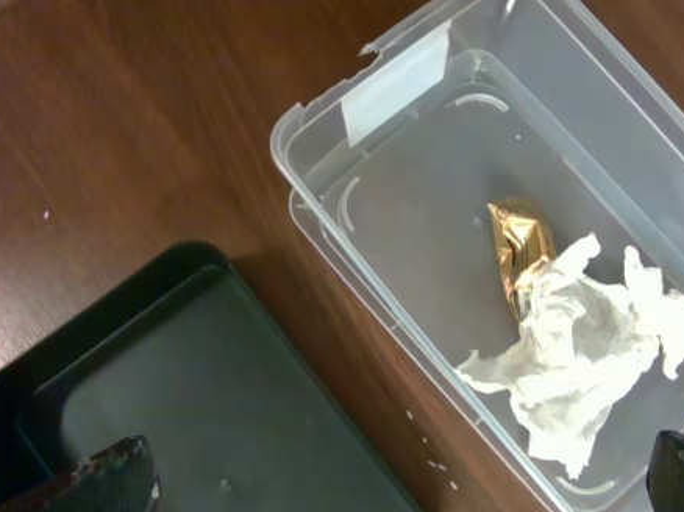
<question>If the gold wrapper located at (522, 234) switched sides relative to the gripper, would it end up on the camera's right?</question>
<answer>no</answer>
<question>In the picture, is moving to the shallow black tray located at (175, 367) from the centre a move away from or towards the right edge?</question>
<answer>away from</answer>
